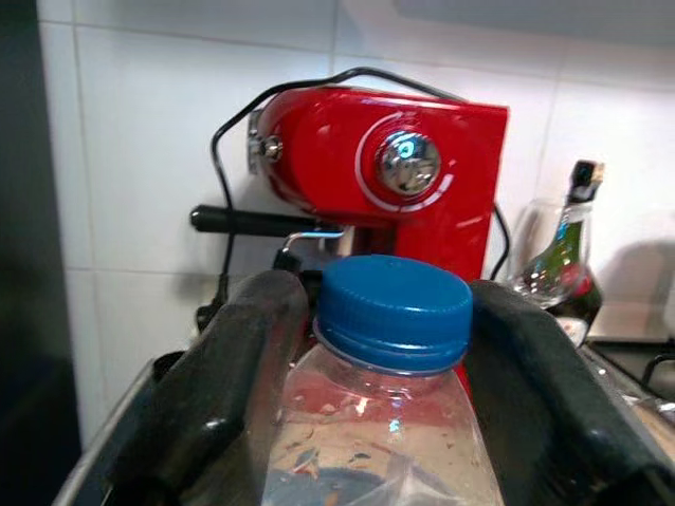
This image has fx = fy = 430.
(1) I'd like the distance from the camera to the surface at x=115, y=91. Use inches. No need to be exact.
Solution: about 20 inches
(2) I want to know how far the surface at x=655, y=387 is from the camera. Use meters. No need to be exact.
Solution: about 0.47 meters
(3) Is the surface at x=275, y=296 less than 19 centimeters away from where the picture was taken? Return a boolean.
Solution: true
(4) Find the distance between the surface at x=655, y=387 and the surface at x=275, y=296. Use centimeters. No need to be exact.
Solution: about 55 centimeters
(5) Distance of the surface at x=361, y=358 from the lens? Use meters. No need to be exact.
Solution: about 0.08 meters
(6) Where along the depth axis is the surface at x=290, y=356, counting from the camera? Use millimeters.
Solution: about 81 millimeters
